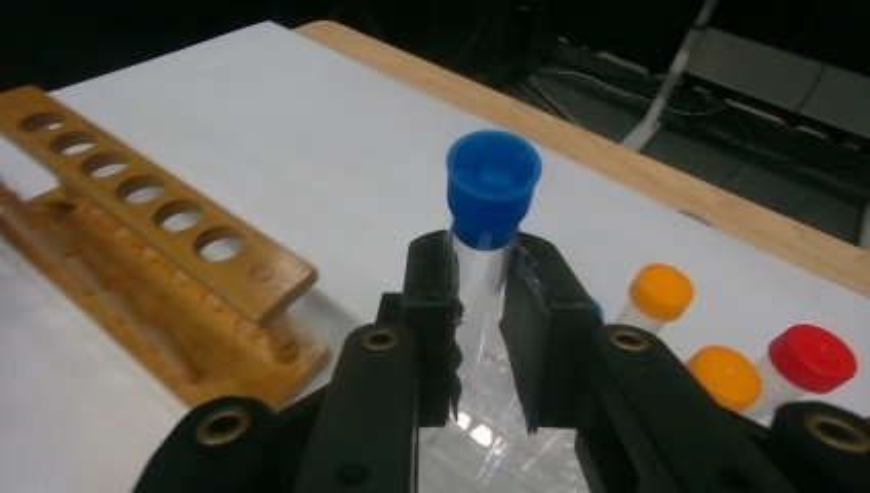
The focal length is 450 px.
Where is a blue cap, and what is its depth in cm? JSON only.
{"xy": [493, 161], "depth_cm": 7.3}
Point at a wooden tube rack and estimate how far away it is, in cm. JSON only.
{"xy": [122, 220], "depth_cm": 21.3}
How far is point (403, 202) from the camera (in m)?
0.364
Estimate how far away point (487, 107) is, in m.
0.514
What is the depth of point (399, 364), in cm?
6.4
